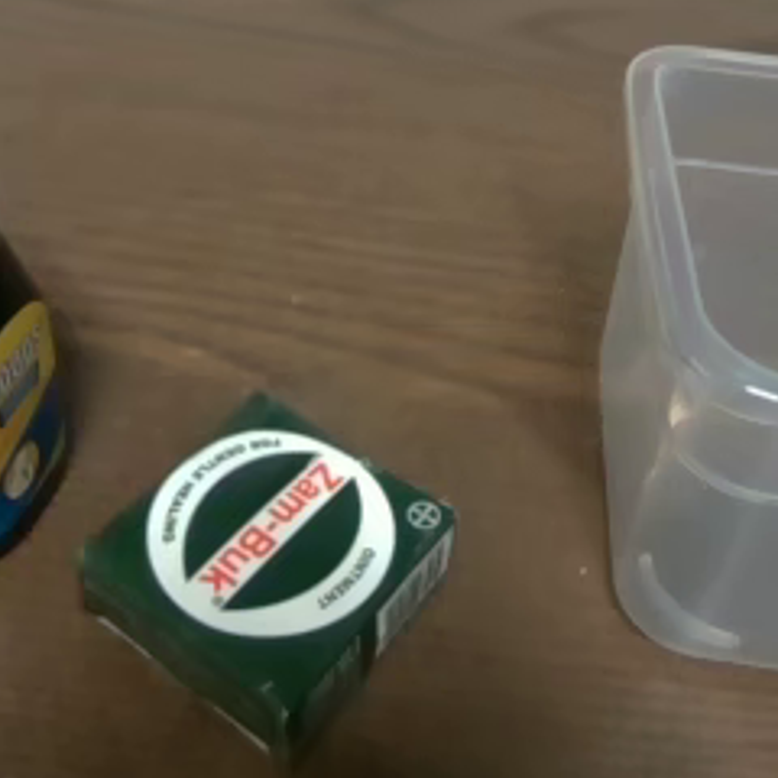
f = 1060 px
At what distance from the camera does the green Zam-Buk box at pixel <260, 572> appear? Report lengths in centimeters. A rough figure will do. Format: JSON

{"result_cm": 23}

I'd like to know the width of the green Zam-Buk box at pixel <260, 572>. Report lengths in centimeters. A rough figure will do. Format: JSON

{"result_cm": 6}

